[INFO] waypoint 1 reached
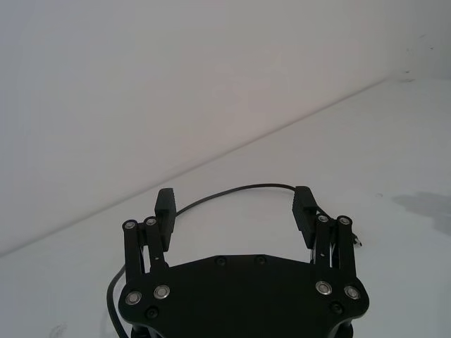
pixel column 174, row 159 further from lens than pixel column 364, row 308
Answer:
Yes.
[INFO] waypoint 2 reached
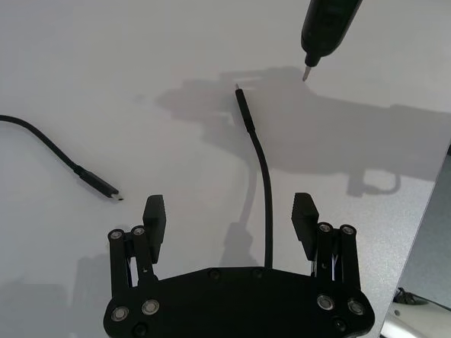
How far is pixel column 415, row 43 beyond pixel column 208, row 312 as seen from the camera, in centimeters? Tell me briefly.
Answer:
Roughly 19.3 centimetres.
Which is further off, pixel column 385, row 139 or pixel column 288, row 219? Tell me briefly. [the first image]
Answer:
It would be pixel column 385, row 139.
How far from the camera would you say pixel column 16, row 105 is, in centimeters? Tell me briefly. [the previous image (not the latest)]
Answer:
33.4 centimetres or so.
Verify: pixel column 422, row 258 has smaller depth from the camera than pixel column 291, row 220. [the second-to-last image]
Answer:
Yes.
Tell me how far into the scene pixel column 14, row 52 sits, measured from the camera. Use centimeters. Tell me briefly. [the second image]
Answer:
Its depth is about 24.6 centimetres.
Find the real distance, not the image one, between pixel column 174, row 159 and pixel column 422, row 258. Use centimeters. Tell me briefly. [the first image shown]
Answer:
37.1 centimetres
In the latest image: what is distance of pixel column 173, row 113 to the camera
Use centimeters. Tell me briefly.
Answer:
24.2 centimetres.
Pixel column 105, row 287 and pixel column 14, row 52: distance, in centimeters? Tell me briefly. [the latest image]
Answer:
Close to 20.8 centimetres.
